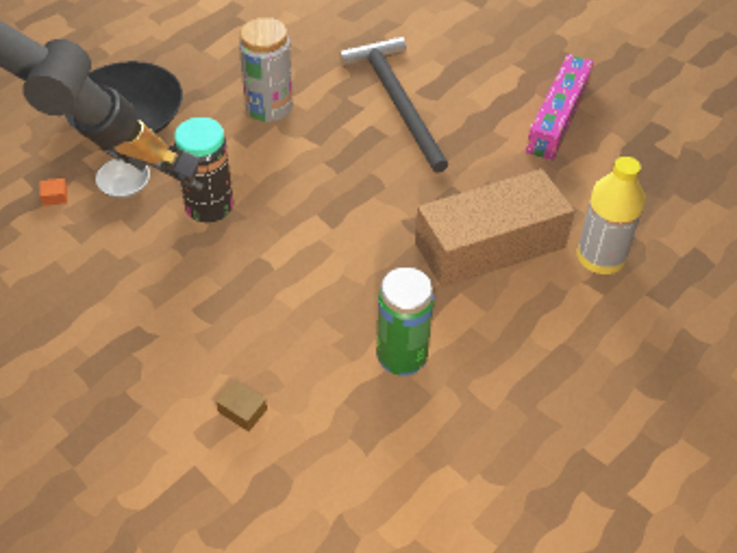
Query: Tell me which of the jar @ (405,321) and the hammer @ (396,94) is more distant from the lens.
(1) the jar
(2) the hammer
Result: 2
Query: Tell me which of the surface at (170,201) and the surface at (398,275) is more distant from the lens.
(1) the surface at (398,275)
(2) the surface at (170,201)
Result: 2
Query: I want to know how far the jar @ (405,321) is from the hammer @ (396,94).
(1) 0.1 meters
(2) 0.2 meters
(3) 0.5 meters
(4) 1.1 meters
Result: 3
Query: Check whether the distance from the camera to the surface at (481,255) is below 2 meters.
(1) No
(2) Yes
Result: 2
